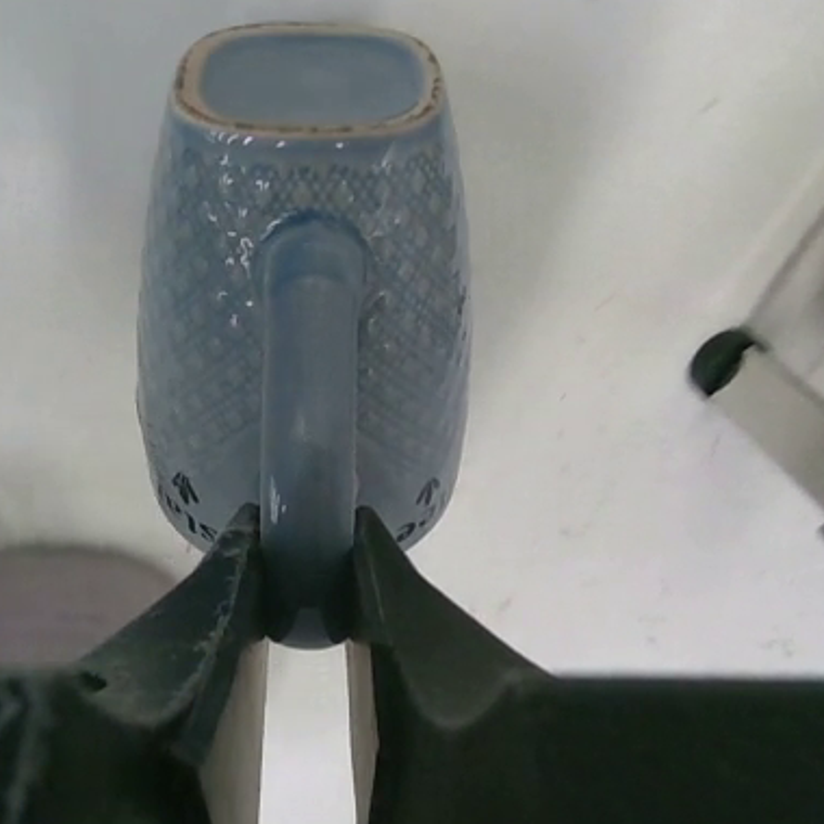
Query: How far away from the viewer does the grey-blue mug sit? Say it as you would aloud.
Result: five inches
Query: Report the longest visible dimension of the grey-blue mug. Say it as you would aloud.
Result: four inches
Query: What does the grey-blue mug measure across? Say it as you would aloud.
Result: two inches
